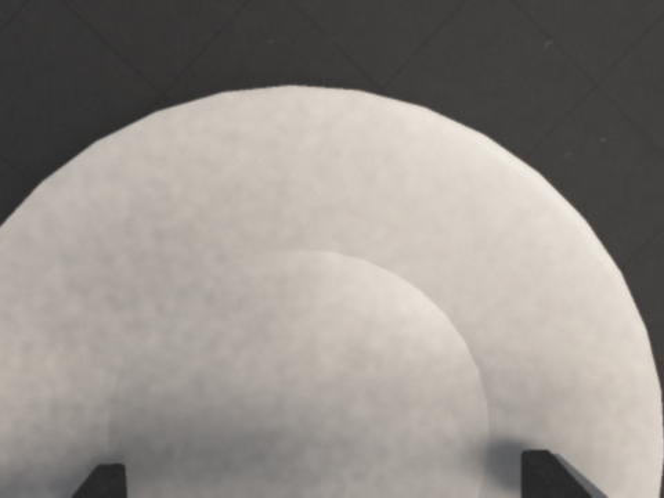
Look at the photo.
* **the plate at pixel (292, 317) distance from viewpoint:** 6.0in.
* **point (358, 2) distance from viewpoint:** 5.9in.
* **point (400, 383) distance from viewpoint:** 6.1in.
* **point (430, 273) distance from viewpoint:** 5.9in.
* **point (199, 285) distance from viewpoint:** 5.9in.
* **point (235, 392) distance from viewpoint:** 6.0in.
